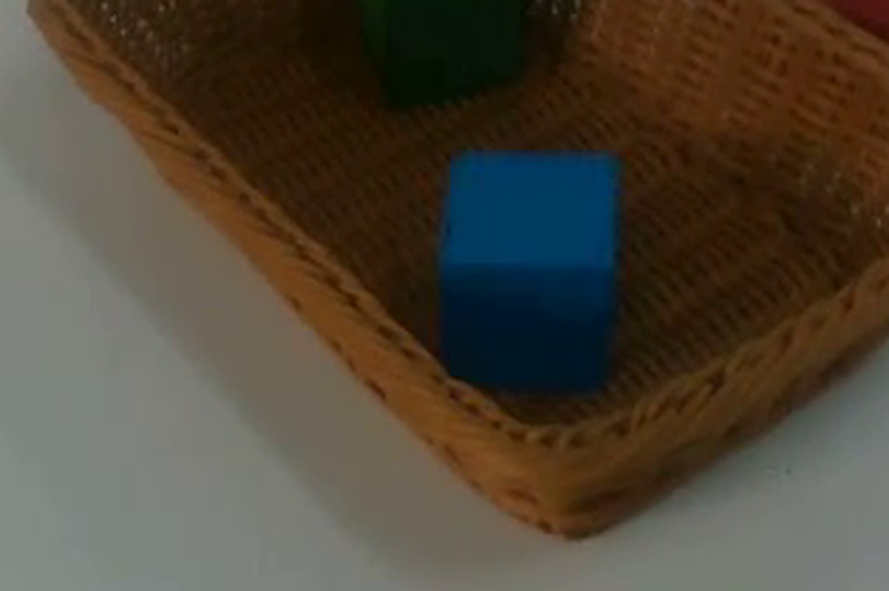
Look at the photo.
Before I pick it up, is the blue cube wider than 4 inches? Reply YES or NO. NO.
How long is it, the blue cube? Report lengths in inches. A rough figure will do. Somewhere around 3 inches.
